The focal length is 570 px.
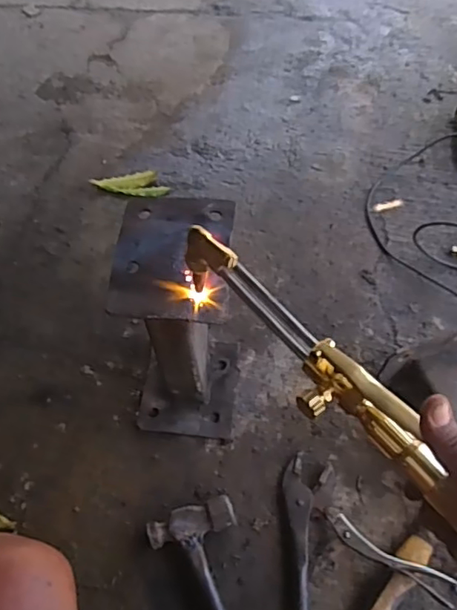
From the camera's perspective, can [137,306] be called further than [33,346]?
No

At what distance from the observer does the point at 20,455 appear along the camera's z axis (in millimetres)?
728

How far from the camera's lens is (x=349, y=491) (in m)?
0.706

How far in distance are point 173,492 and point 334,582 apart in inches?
8.33

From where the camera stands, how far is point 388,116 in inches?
41.46

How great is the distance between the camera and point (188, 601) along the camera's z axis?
63.1 cm

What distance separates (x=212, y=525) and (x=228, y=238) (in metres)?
0.329

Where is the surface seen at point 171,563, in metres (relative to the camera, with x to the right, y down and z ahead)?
(-0.067, 0.301, 0.654)

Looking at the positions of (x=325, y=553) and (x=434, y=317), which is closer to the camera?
(x=325, y=553)

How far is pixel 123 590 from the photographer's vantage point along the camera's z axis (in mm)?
645

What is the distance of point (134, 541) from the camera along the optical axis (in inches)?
26.44

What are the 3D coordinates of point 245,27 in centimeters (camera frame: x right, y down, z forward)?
(3.3, -57.9, 119.2)

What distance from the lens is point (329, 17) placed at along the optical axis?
3.938 ft

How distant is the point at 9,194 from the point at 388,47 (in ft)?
2.583

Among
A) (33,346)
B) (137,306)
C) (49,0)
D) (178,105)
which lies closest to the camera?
(137,306)

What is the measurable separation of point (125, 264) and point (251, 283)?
0.566 ft

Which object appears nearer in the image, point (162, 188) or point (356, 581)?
point (356, 581)

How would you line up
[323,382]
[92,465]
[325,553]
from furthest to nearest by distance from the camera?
[92,465] > [325,553] > [323,382]

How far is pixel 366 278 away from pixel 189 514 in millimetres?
436

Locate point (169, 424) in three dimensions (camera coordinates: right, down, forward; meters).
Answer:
(-0.079, 0.159, 0.750)

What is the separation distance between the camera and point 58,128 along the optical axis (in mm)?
1050

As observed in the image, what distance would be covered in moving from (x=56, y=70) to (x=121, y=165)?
0.310m

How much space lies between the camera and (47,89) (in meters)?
1.102
